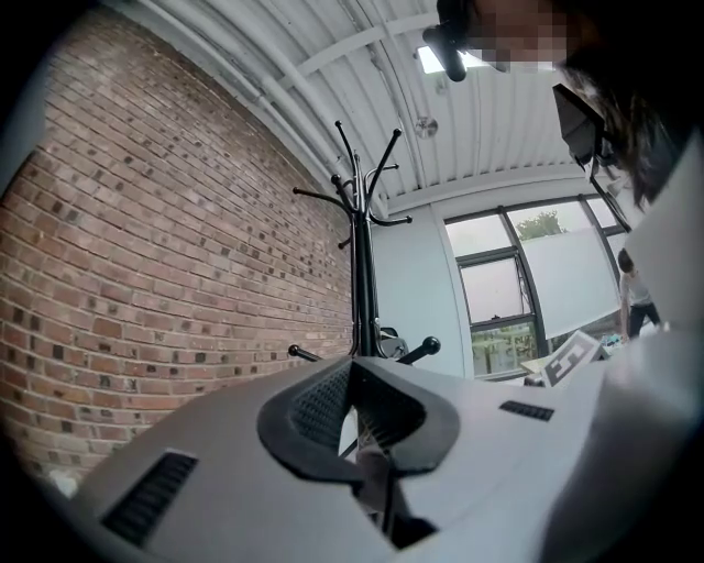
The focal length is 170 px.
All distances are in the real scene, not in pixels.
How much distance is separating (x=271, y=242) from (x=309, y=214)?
521 millimetres

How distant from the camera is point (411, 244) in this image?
206.6cm

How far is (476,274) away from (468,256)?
0.272 m

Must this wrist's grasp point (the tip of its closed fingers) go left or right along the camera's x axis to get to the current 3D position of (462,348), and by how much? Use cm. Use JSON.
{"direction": "right", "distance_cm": 121.3}

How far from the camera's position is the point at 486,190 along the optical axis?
1754mm

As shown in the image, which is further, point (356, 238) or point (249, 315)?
point (249, 315)

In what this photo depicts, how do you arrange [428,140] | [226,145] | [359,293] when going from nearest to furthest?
1. [359,293]
2. [226,145]
3. [428,140]

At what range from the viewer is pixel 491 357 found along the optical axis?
1.657 metres

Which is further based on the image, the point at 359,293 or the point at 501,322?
the point at 501,322

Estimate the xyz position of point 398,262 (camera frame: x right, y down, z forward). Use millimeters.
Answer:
(631, -224, 2078)

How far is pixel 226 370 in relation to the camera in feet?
1.861

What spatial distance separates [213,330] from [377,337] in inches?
26.95

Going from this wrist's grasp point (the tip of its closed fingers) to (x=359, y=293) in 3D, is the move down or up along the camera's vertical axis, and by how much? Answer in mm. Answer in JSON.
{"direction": "up", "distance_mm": 27}

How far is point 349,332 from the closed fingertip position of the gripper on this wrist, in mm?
1538

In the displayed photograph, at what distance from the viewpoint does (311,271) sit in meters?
1.229

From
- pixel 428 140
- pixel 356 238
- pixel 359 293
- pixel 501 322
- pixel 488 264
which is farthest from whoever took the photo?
pixel 488 264

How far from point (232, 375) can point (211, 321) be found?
0.844ft

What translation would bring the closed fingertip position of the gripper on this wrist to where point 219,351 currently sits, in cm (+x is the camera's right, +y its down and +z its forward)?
(-55.6, 25.0, 45.4)

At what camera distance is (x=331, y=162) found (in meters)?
1.318

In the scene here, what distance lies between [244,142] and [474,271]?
2.772 metres

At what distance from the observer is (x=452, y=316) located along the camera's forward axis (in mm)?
1655

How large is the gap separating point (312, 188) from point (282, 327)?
124.6 cm

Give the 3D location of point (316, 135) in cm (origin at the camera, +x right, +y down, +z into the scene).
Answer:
(-26.6, -115.3, 107.1)

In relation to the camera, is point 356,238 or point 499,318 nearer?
point 356,238

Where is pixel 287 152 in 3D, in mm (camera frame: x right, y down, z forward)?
(-520, -1073, 1149)

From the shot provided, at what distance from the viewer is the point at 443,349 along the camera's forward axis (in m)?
1.603

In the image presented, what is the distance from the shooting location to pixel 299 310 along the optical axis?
1.051 metres
